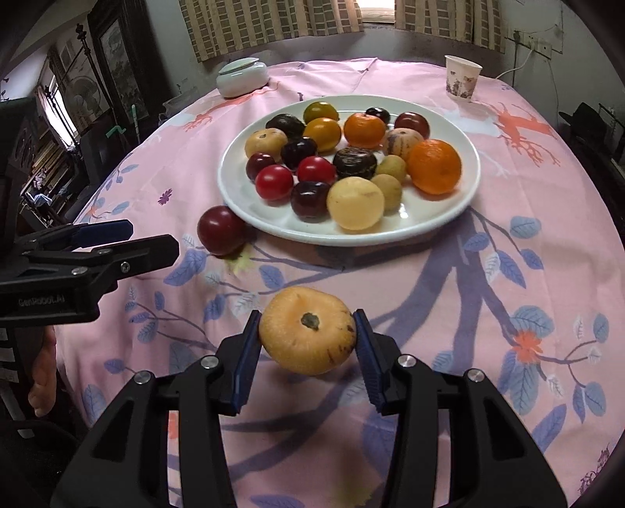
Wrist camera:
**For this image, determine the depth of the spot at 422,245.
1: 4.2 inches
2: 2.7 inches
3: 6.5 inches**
3: 6.5 inches

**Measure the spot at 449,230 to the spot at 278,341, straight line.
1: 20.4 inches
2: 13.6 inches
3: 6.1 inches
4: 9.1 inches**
3: 6.1 inches

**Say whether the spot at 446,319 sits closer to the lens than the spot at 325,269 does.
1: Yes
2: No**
1: Yes

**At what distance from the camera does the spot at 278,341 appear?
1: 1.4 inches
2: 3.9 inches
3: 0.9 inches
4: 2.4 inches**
2: 3.9 inches

